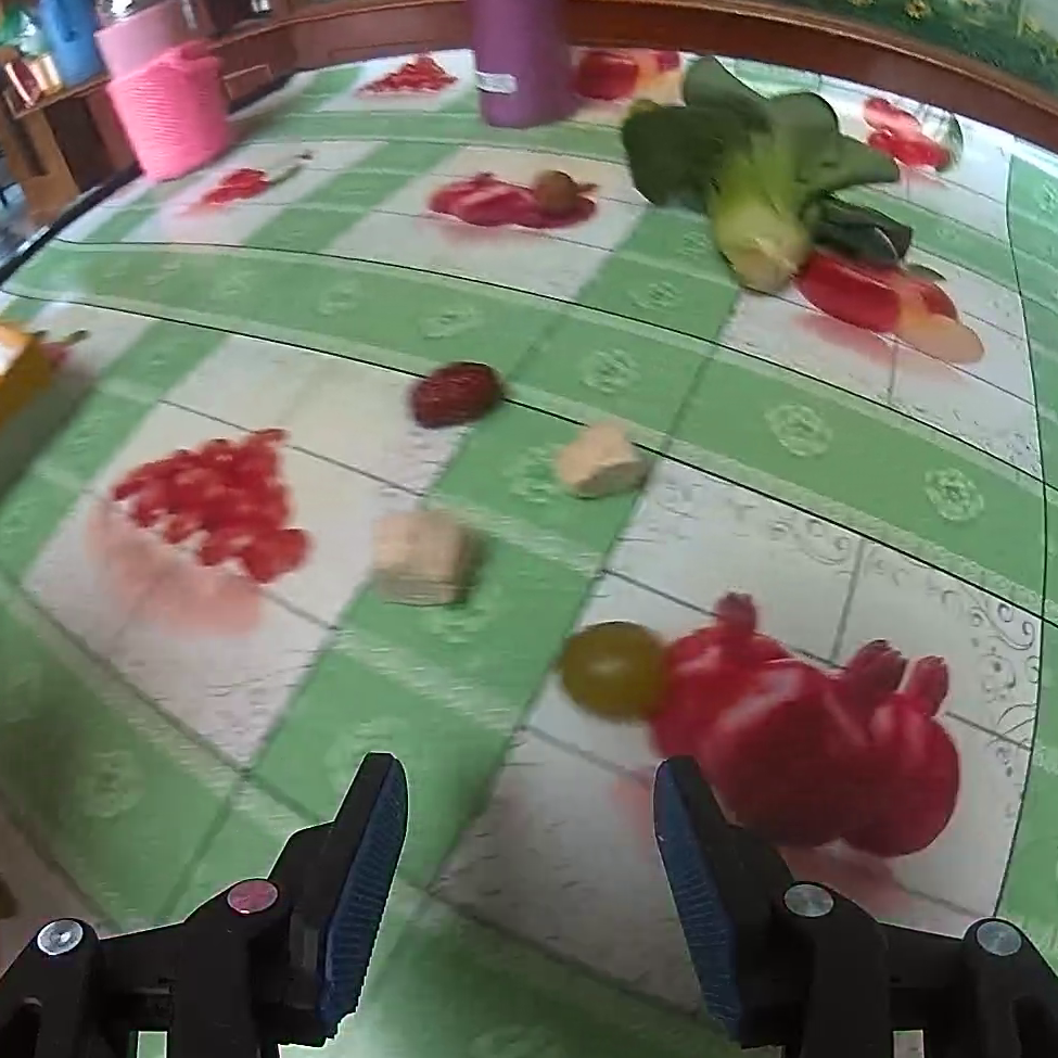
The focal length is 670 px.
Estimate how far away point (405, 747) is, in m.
0.160
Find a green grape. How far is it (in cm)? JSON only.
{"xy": [615, 670], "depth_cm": 15.8}
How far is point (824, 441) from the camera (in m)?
0.197
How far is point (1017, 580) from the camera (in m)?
0.167
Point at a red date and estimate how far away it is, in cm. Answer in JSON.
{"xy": [458, 393], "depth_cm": 20.0}
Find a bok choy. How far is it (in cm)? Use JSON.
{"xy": [756, 179], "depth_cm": 21.9}
